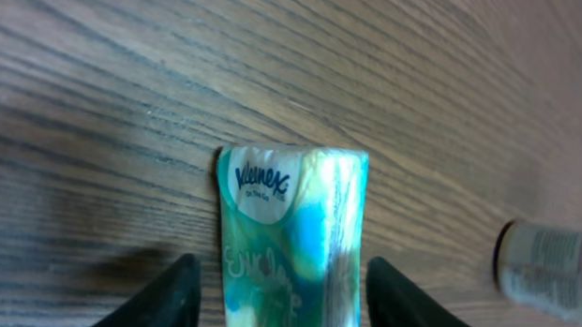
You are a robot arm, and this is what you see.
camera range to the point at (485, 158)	236 mm
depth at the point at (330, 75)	151 mm
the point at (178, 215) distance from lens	116 mm
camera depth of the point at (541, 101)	287 mm
